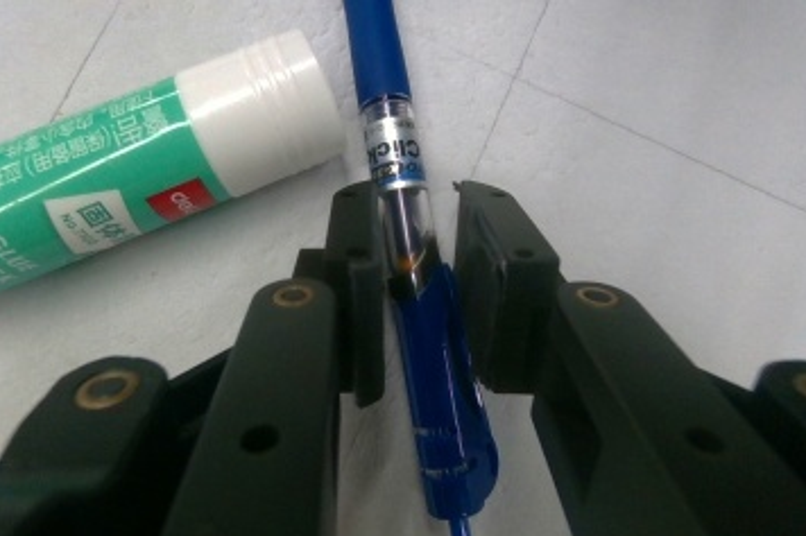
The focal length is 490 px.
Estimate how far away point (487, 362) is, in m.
0.083
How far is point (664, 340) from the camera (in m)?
0.066
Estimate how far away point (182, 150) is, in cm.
8.6
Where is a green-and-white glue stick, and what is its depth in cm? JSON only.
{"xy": [98, 184], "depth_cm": 8.5}
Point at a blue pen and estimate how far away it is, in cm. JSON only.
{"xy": [404, 191], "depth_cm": 9.6}
